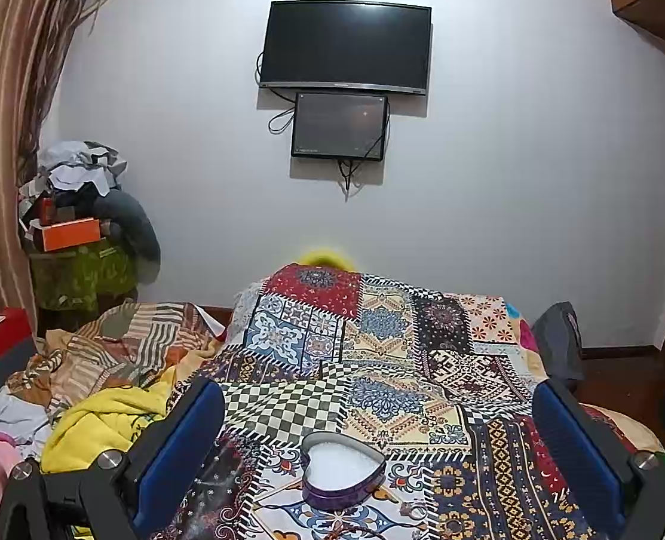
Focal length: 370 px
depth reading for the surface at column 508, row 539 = 27.7 centimetres
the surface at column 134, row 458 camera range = 7.2 centimetres
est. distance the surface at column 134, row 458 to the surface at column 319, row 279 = 90.6 centimetres
